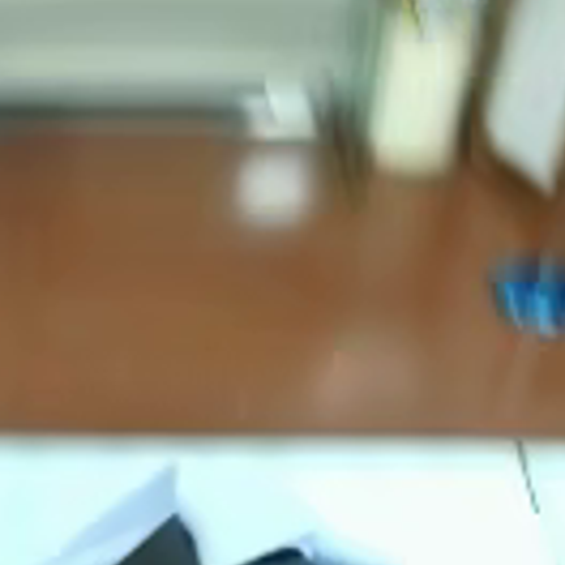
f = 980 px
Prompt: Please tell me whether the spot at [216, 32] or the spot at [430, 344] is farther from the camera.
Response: the spot at [216, 32]

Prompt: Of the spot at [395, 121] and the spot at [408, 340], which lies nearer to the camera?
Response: Closer: the spot at [408, 340]

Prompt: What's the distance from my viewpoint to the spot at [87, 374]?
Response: 77.2 centimeters or so.

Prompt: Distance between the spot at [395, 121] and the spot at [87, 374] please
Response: Around 45.7 centimeters.

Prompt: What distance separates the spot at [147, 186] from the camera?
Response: The camera is 100.9 centimeters from the spot at [147, 186].

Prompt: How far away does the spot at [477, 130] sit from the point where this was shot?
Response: Somewhere near 107.8 centimeters.

